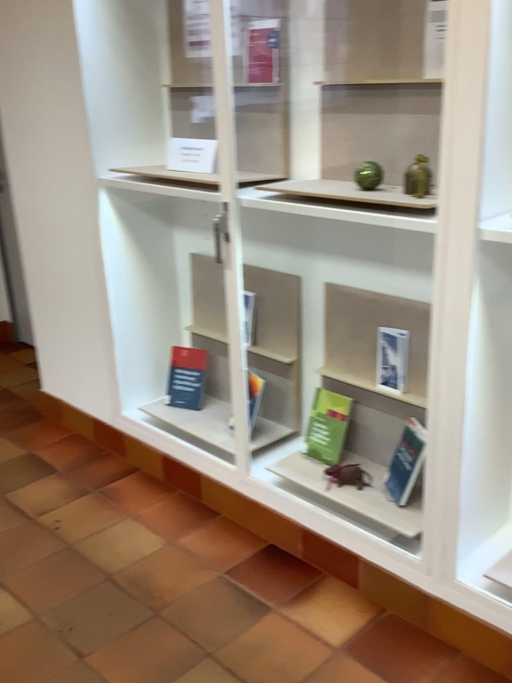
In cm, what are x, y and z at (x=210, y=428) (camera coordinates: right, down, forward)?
(-18, 34, 289)

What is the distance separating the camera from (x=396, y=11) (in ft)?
6.71

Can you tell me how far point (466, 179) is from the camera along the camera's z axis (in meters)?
1.66

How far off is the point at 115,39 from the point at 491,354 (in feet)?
5.96

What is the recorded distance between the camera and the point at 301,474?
2.54m

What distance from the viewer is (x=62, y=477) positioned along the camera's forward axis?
298 centimetres

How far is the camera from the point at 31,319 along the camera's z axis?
3.31m

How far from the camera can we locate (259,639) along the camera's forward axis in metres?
2.09

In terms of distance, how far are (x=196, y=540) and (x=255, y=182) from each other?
1.22m

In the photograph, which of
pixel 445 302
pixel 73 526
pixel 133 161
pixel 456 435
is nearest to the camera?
pixel 445 302

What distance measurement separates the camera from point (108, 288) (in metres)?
2.94

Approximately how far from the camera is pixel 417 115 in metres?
2.11

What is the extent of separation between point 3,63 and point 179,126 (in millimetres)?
795

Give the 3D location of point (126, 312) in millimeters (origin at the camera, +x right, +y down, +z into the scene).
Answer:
(-533, -118, 3075)

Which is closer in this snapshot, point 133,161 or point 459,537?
point 459,537

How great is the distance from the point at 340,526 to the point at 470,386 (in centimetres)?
67

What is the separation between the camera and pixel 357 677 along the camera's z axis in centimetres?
193

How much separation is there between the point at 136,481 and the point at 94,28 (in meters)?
1.70

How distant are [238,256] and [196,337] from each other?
0.87 metres

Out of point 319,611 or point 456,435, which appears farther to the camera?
point 319,611

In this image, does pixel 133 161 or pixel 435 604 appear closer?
pixel 435 604

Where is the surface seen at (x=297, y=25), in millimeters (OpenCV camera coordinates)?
(132, -991, 2341)

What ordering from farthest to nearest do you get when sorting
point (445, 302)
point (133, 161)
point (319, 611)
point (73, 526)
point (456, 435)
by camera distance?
point (133, 161) > point (73, 526) > point (319, 611) > point (456, 435) > point (445, 302)
